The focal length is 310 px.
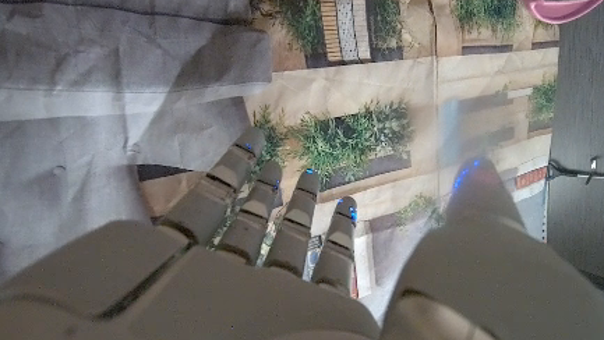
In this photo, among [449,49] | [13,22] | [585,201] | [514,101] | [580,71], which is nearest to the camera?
[13,22]

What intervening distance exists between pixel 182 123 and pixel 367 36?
0.329 meters

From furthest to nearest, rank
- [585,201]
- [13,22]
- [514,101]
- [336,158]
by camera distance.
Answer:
[585,201] > [514,101] > [336,158] > [13,22]

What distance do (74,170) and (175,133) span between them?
0.416 ft

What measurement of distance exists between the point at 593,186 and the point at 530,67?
4.606 ft

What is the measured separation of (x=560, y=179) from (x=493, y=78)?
151.2 centimetres

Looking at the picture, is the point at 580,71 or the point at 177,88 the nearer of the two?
the point at 177,88

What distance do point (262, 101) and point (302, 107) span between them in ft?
0.210

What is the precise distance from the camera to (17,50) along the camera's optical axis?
0.358 meters

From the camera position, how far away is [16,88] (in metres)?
0.356

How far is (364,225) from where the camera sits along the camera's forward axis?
0.576m

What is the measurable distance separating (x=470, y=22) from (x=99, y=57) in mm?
654

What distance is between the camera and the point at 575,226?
1.814m

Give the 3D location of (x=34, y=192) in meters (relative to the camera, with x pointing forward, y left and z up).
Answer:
(0.374, 0.317, -0.026)

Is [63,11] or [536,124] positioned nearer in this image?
[63,11]

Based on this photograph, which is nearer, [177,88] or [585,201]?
[177,88]

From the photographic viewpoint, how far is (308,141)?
50.6 cm

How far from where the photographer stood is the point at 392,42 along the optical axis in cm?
56.5

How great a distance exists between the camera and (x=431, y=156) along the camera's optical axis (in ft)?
2.054

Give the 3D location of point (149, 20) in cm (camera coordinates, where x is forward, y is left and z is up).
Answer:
(42.1, 19.6, 17.8)

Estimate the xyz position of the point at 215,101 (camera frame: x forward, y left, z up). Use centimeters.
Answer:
(45.1, 12.2, 8.9)

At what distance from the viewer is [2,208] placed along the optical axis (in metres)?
0.360

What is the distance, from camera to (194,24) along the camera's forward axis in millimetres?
444
